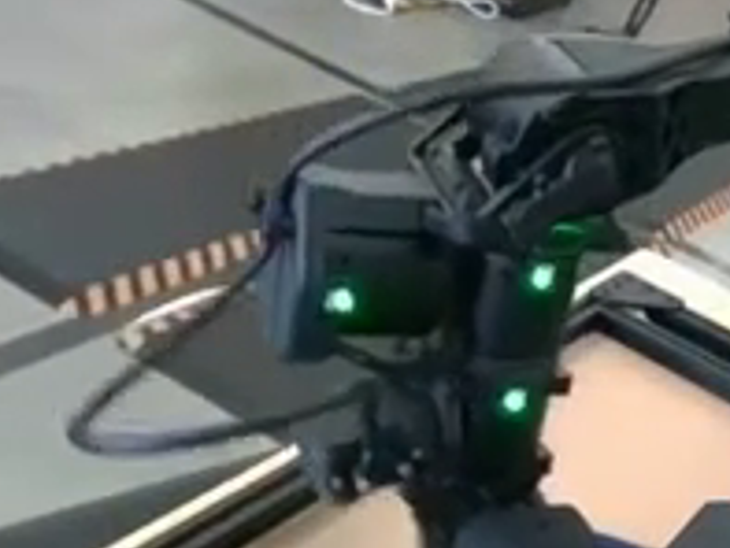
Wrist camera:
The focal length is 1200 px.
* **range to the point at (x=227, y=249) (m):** 2.97
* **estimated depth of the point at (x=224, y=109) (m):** 3.74
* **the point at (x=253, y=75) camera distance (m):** 4.05
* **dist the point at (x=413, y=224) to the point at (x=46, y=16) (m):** 3.81
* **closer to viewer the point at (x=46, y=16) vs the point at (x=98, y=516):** point at (x=98, y=516)
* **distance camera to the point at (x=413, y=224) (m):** 0.48
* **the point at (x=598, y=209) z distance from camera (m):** 0.47
